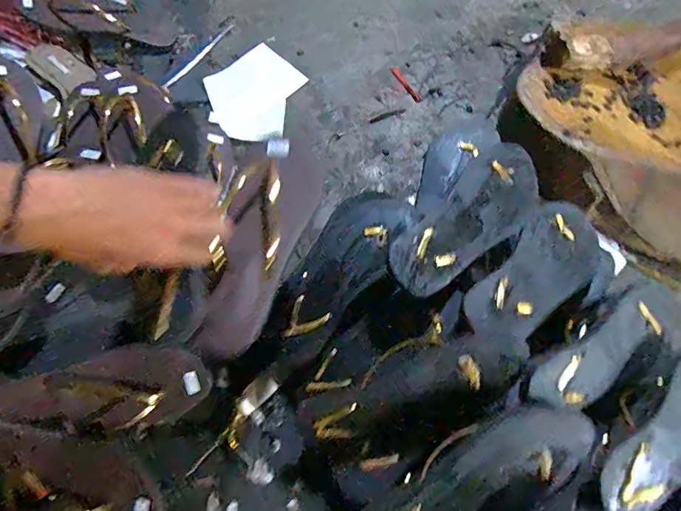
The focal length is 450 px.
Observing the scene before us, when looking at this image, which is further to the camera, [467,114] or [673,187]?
[467,114]

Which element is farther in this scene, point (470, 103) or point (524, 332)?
point (470, 103)

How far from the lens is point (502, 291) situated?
478 millimetres

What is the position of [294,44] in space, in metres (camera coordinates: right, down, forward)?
(-0.087, -0.400, 0.843)

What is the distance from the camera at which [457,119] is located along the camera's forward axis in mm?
763

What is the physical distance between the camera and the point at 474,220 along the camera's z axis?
51.5 centimetres

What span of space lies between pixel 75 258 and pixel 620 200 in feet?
2.196

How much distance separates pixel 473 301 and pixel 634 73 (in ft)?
1.811

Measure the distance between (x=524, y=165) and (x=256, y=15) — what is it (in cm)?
58.7

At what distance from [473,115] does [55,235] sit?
0.667 meters

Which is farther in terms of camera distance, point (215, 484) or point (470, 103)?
point (470, 103)

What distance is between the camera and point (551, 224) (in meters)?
0.539

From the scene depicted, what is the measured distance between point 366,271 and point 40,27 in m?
0.685

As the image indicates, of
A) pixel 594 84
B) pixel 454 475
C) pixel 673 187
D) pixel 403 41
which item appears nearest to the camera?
pixel 454 475

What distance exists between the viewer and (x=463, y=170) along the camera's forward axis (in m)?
0.573

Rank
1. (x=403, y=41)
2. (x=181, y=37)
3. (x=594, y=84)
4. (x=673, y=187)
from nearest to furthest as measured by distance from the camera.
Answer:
(x=673, y=187) < (x=594, y=84) < (x=181, y=37) < (x=403, y=41)

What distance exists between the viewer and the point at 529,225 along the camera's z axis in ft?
1.737

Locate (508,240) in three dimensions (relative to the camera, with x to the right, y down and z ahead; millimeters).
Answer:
(194, -18, 515)

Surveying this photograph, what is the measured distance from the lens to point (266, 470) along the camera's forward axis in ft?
1.687

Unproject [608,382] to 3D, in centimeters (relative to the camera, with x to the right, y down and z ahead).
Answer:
(27.8, 13.2, 46.3)

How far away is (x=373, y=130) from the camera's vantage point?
74.9 centimetres

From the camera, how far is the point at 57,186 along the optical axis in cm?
30.4

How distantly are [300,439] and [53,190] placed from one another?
375 mm
